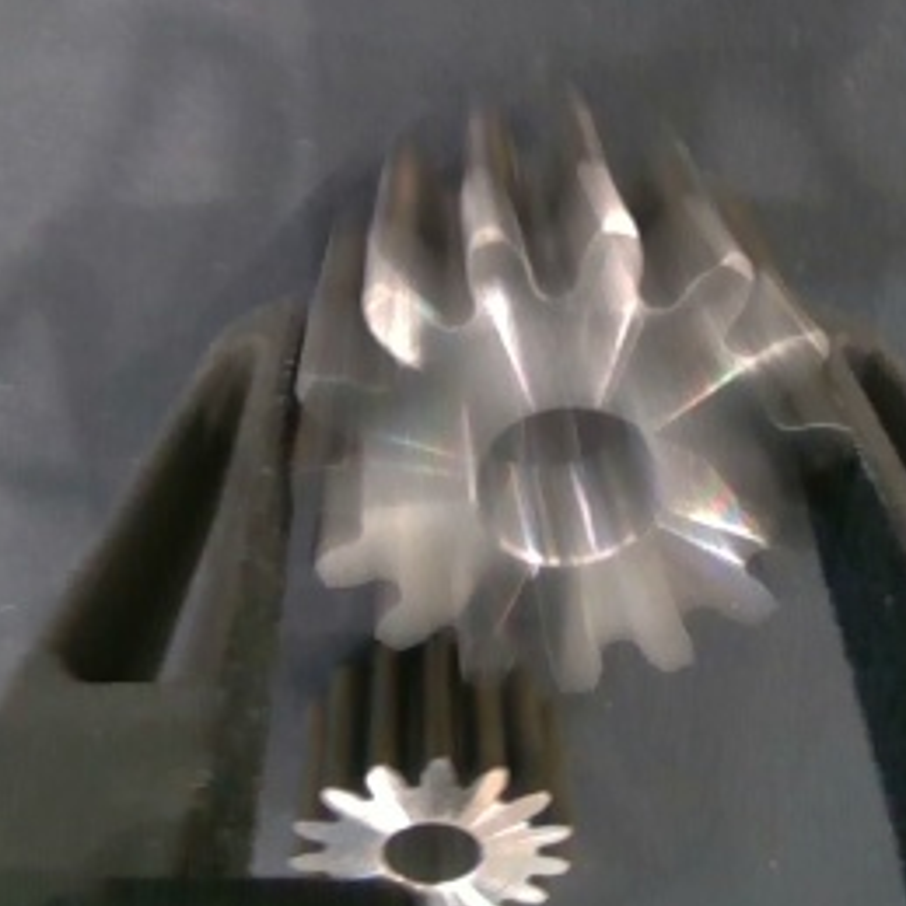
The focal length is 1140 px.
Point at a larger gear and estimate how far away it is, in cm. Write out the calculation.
Position in the image: (547, 439)
Edges: (497, 665), (603, 162)
Apparent span = sqrt((603 - 497)**2 + (665 - 162)**2) = 514 px
Actual span ~ 5.1 cm
Distance from the camera = focal length * actual span / apparent span = 1140 * 5.1 / 514 = 11.3 cm
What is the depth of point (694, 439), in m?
0.100
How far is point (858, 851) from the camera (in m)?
0.208
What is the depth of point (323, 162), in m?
0.138
